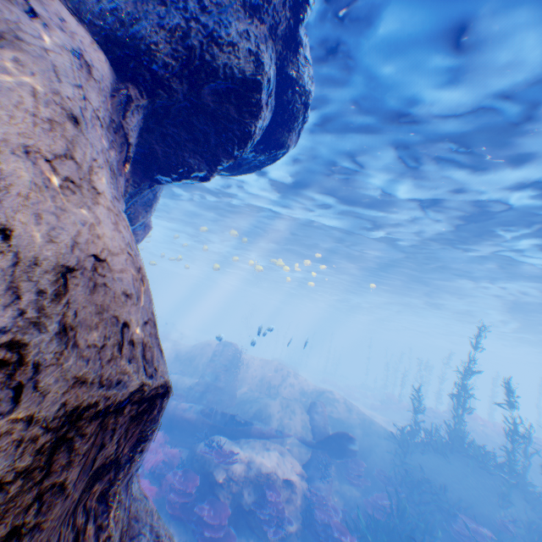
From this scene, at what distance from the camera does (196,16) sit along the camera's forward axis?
3.31 m

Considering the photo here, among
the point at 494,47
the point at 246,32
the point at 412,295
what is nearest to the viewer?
the point at 246,32

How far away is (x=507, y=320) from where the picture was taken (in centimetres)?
2789

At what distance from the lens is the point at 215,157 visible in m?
4.50

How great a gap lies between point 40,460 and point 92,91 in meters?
2.87

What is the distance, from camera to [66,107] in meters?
2.05

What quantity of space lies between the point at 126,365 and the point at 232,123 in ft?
12.1

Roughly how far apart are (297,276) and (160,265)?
4428 cm

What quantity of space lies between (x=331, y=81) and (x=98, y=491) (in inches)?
375

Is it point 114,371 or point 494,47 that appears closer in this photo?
point 114,371

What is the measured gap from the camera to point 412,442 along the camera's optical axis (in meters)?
14.0

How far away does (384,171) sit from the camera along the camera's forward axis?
10.8 metres

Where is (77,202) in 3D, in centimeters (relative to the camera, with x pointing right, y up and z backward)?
(-138, 49, -193)

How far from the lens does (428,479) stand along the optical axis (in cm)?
1241

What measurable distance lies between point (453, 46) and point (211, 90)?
6.05 meters

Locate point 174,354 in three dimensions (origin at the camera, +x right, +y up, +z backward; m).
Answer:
(-7.78, -6.75, -21.94)

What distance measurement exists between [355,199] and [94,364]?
1354 centimetres

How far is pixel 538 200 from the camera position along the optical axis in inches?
395

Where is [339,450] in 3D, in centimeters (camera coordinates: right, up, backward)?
(323, -847, -1282)

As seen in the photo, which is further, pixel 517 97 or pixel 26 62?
pixel 517 97

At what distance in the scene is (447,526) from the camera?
1059 cm

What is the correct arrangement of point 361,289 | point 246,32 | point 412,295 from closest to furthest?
point 246,32 < point 412,295 < point 361,289
